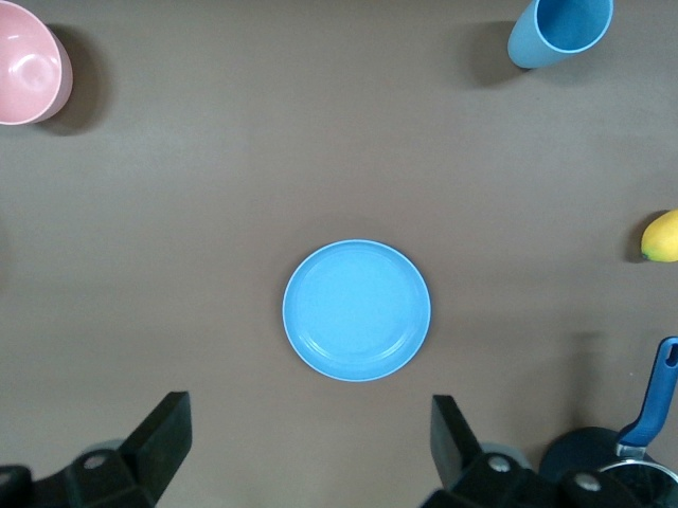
the blue plate at pixel (356, 304) forward distance from tips along the approach axis	39.8 cm.
the blue plate at pixel (356, 304) left-right relation to gripper	Right.
